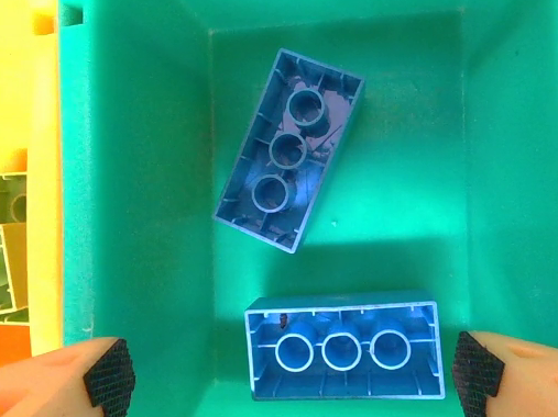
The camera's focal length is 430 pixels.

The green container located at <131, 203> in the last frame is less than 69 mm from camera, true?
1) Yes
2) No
2)
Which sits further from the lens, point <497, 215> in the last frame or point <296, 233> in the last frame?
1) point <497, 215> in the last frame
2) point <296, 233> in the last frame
2)
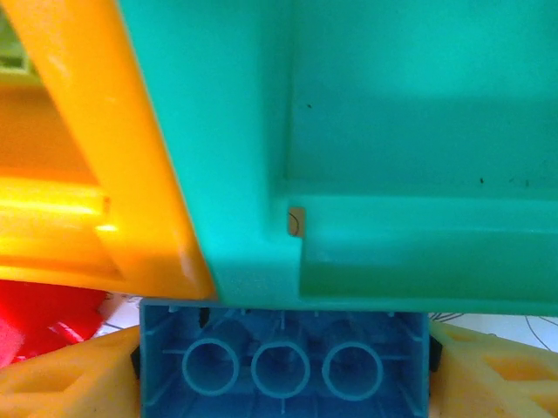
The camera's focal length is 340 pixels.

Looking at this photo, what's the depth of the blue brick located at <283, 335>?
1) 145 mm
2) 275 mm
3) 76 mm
3)
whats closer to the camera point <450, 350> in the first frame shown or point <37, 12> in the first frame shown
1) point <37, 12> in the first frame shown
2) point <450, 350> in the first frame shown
1)
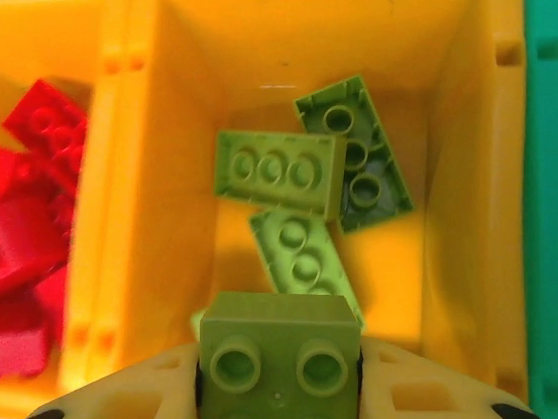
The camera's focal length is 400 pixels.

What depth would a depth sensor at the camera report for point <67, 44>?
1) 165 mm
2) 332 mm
1)
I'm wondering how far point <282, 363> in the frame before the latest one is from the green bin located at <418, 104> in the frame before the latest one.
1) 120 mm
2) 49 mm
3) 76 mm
3)
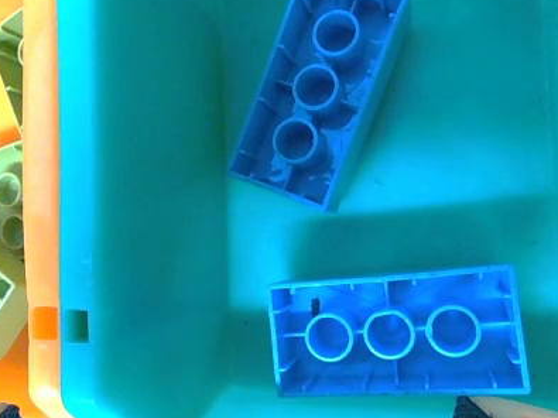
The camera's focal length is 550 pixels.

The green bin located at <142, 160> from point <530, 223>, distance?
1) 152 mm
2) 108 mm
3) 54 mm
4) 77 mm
2)
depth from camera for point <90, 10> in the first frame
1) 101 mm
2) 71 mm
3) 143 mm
1)
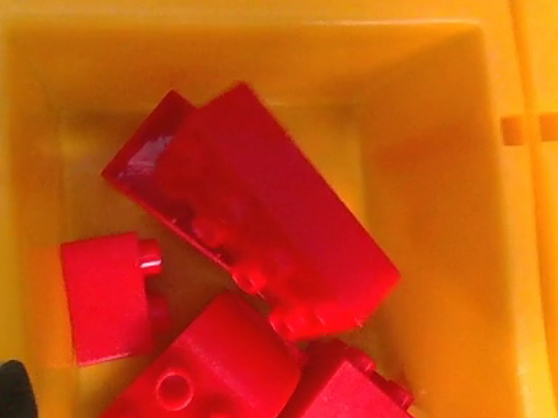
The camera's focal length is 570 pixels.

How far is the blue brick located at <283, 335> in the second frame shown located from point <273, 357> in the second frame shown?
9 mm
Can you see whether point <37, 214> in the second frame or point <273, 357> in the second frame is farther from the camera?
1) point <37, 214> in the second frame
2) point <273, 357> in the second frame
2)
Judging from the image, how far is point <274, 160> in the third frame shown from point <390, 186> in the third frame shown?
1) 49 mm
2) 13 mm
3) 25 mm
1)
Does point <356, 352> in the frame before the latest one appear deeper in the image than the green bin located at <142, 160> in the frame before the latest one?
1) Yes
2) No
1)
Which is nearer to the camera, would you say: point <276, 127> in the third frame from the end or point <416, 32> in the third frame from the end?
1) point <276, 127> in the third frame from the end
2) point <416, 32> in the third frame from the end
2)
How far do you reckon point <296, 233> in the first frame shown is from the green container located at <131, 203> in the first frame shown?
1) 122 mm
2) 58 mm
2)
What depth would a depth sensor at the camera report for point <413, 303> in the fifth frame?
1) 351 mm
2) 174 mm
2)
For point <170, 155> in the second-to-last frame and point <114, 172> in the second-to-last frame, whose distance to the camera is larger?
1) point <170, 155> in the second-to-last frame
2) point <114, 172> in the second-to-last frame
1)
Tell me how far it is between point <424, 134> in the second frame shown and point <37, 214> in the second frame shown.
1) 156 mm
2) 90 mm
2)
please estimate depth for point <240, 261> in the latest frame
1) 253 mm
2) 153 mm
2)
